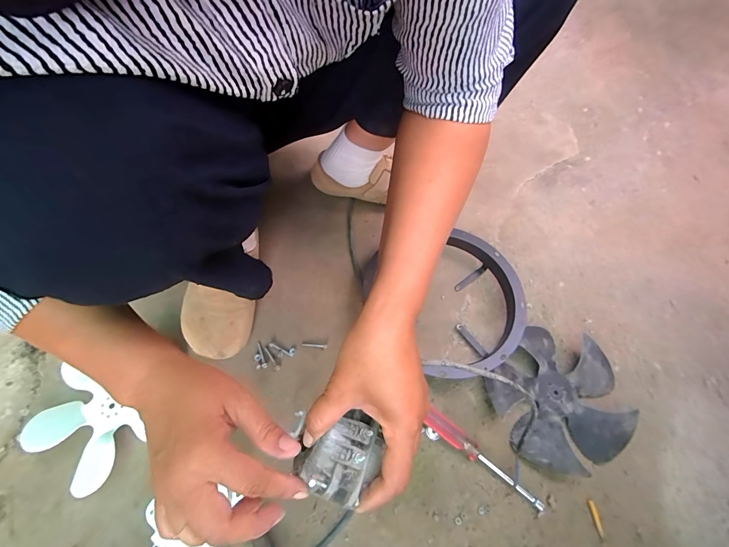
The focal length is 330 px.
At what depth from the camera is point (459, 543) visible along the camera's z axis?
39.9 centimetres

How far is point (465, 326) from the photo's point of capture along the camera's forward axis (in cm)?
52.0

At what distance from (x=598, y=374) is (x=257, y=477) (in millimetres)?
473

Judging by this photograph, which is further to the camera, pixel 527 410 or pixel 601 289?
pixel 601 289

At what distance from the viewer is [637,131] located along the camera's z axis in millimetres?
719

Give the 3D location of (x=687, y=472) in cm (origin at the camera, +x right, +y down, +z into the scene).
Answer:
(42.5, 26.1, 43.5)

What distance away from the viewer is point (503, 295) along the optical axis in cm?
54.8

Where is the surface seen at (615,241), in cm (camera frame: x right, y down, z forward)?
(45.6, -5.9, 60.2)

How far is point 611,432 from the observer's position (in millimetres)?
434

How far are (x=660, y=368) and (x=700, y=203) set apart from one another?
0.37 m

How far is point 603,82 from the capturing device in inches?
30.82

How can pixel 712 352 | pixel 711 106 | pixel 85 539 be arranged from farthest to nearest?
pixel 711 106 > pixel 712 352 > pixel 85 539

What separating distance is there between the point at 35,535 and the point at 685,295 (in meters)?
0.96

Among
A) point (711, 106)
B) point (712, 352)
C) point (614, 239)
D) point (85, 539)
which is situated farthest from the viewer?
point (711, 106)

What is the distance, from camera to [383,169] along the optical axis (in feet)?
1.79

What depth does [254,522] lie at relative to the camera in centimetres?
23.8

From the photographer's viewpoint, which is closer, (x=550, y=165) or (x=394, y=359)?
(x=394, y=359)

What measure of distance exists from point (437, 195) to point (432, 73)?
0.09 m

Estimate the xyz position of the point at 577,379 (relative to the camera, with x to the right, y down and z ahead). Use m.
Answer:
(0.305, 0.152, 0.474)

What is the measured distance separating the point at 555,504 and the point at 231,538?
0.40m

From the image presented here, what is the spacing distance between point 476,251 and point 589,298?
7.86 inches

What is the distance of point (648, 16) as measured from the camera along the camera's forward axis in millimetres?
950

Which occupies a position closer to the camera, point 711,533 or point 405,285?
point 405,285
